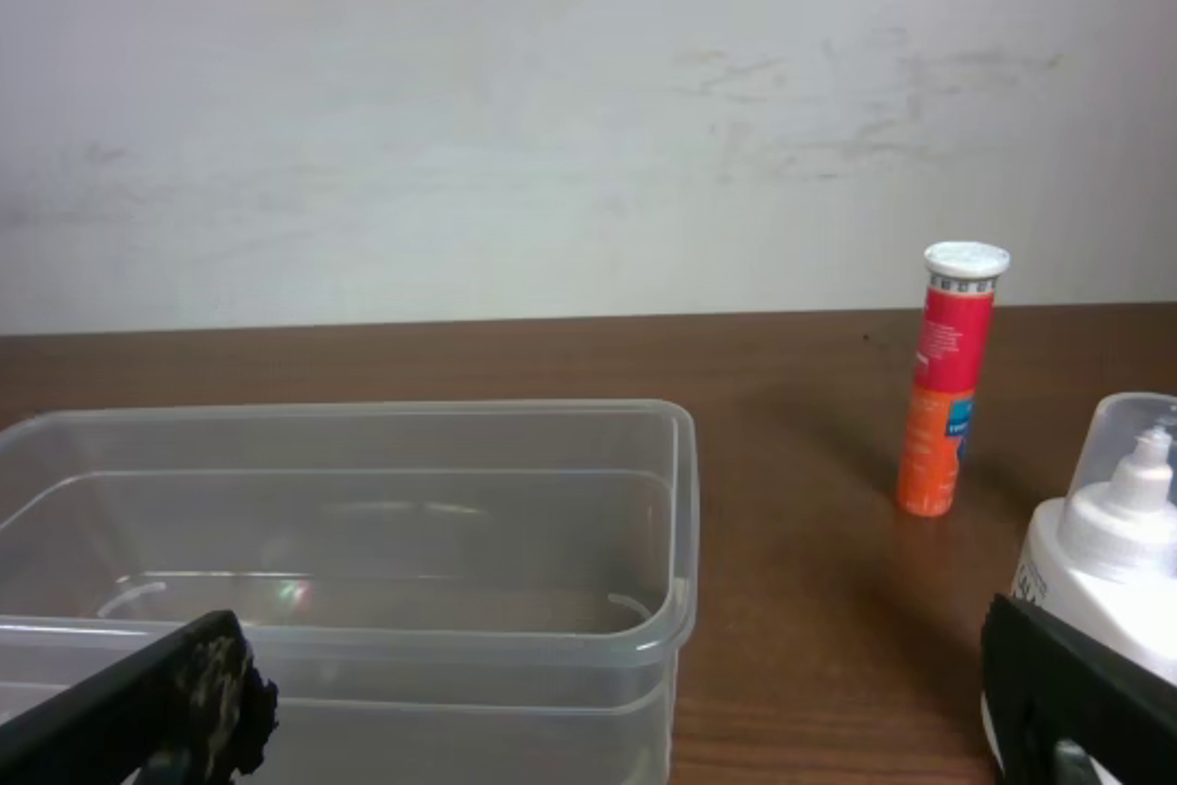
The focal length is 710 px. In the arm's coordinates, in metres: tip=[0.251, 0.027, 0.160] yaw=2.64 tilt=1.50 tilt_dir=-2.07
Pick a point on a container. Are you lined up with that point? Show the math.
Container: pixel (637, 709)
Where the gripper would land if lowered vertically: below the image
Offset right in the image ≈ 0.006 m
Offset up in the image ≈ 0.072 m
Image right, in the arm's axes = (cos(yaw), sin(yaw)) = (cos(2.64), sin(2.64)) = (-0.877, 0.481)
Image up, in the arm's axes = (-sin(yaw), cos(yaw)) = (-0.481, -0.877)
Move = offset right · image right + offset up · image up = 0.006 · (-0.877, 0.481) + 0.072 · (-0.481, -0.877) = (-0.040, -0.060) m
Target = tip + move = (0.251, 0.027) + (-0.040, -0.060) = (0.211, -0.033) m
Distance to move = √((-0.040)² + (-0.060)²) = 0.072 m
Lined up (within 0.02 m)? 0.072 ≥ 0.02, so no
